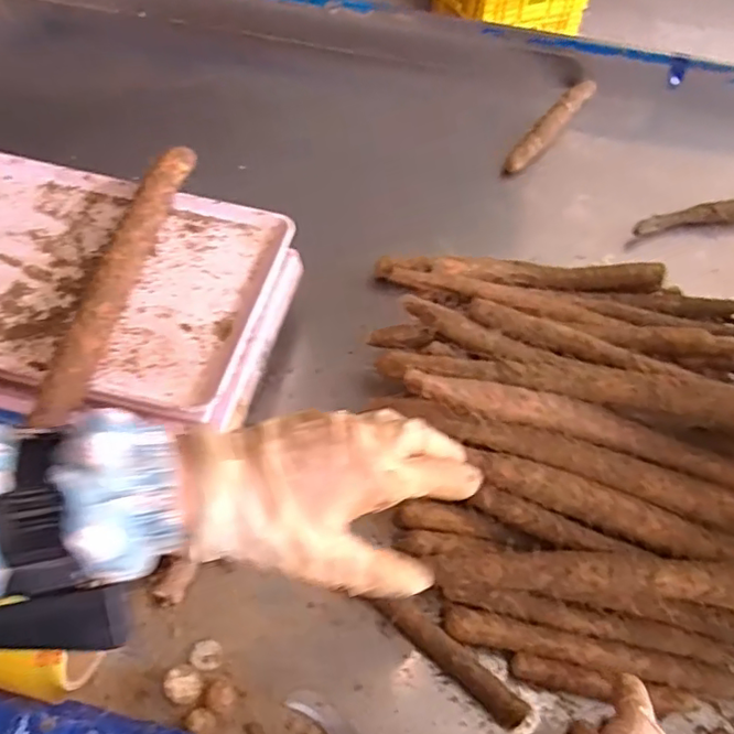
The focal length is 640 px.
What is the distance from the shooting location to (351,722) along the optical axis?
18.65 inches

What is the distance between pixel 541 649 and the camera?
497 millimetres

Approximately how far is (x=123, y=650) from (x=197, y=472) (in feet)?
0.943

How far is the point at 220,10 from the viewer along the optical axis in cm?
108.7

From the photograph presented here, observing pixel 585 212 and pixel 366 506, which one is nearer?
pixel 366 506

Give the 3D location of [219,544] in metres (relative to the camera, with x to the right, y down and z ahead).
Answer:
(-0.067, 0.081, 0.295)

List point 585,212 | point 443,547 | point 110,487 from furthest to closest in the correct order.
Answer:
point 585,212 > point 443,547 > point 110,487

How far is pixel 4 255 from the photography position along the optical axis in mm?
566

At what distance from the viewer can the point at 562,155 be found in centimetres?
94.3

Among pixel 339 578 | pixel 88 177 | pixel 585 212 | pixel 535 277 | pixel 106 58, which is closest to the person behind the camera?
pixel 339 578

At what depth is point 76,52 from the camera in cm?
116.3

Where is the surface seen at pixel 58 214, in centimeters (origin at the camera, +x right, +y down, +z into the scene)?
(-29.0, -14.4, 60.7)

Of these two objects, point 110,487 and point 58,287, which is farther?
point 58,287

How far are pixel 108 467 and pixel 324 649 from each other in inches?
11.77

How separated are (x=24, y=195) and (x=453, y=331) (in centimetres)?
42.9

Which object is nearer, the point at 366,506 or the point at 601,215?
the point at 366,506

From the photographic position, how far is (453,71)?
1.114 meters

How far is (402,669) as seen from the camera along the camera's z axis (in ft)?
1.633

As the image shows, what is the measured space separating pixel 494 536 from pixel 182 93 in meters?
1.018

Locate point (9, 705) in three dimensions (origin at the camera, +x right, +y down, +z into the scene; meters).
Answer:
(-0.234, 0.221, 0.421)

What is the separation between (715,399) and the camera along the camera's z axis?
1.712 ft

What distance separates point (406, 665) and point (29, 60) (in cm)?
122.4

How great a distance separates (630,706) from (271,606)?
273 millimetres
